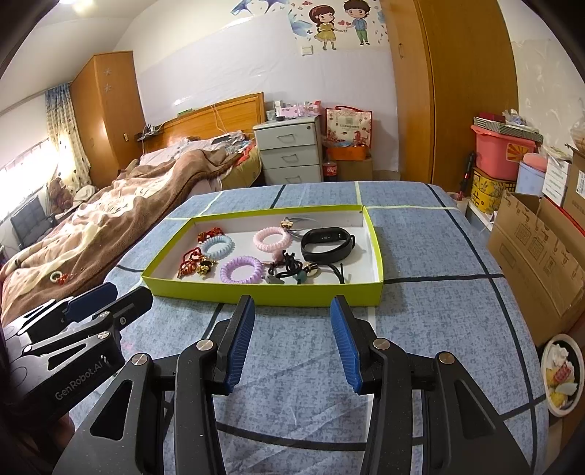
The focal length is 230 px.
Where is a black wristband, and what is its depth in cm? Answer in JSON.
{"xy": [324, 235], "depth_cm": 28.2}
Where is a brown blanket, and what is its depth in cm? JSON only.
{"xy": [123, 205], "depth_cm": 88.6}
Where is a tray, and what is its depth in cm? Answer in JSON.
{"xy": [362, 266], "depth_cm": 24.4}
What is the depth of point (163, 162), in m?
1.524
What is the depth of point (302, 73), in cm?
137.7
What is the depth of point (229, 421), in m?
0.126
